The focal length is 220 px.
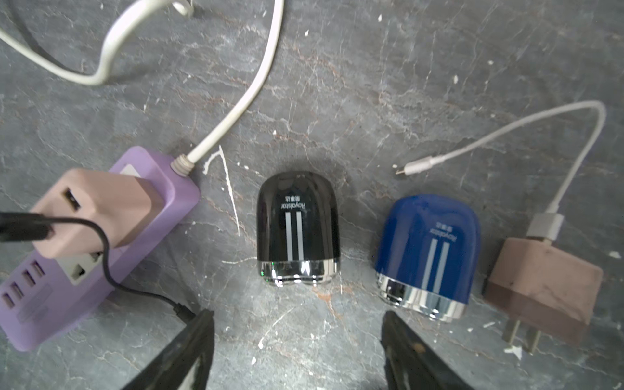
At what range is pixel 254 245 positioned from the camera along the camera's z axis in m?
0.171

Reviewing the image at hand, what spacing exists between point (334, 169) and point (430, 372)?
4.91 inches

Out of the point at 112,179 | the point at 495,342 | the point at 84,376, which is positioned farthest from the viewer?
the point at 84,376

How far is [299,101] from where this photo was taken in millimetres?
173

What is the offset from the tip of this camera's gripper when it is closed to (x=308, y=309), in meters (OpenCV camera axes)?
(0.006, 0.030, 0.071)

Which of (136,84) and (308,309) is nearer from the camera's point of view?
(308,309)

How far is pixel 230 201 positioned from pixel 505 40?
0.236 metres

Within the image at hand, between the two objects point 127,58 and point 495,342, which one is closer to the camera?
point 495,342

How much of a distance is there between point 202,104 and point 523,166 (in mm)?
248

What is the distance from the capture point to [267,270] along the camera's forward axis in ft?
0.456

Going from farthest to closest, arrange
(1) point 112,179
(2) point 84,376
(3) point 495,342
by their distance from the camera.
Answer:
(2) point 84,376 → (3) point 495,342 → (1) point 112,179

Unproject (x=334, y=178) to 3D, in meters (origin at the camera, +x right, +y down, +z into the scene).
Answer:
(0.026, -0.012, 0.168)

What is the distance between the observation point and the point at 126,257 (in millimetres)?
158

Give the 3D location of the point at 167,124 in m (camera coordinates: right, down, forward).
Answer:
(-0.111, -0.055, 0.183)

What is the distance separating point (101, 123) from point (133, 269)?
0.120 meters

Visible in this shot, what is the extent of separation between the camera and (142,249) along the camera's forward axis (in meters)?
0.166

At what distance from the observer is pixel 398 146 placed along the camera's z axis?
16.5cm

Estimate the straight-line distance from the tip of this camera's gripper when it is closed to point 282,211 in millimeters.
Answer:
61

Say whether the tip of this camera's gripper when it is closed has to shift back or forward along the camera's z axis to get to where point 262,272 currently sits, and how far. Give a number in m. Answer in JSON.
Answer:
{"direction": "forward", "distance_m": 0.047}

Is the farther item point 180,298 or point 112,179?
point 180,298

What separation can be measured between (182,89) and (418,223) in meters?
0.203

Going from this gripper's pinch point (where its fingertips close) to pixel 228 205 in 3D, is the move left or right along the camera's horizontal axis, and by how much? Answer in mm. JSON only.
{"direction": "left", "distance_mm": 58}

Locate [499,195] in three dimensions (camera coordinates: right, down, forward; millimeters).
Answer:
(144, 0, 158)

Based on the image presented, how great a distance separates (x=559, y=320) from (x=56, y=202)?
0.275 metres

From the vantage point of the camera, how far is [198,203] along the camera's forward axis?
0.178m

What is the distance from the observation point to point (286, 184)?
0.466ft

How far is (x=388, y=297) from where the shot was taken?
133 mm
